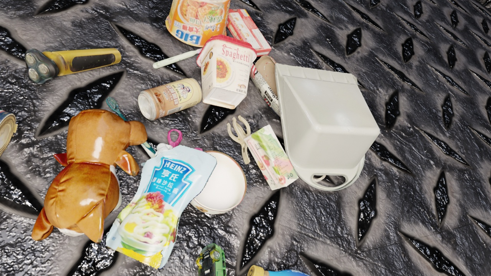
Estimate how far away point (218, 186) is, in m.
0.591
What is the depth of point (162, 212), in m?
0.529
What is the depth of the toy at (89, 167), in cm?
52.6
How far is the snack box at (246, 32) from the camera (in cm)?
93.5
